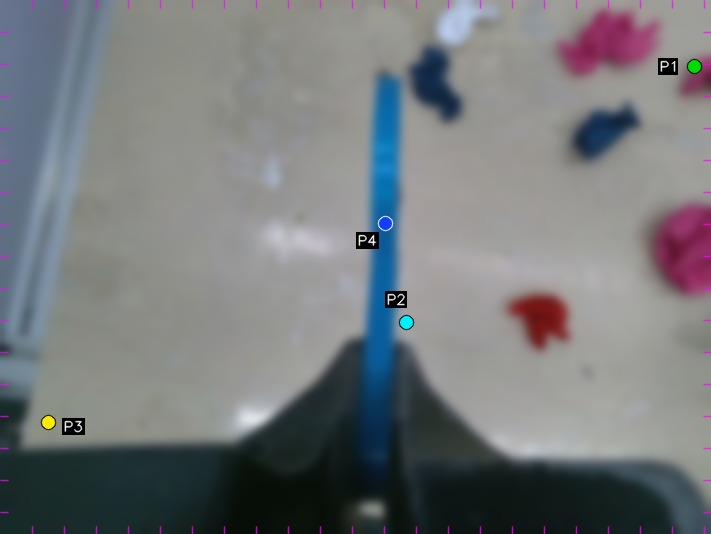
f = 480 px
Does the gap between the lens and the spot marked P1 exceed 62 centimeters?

no

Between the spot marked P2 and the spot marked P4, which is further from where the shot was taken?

Looks like the spot marked P2.

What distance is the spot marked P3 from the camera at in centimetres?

39.9 centimeters from the camera.

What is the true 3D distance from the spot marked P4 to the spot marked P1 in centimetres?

~38.6 centimeters

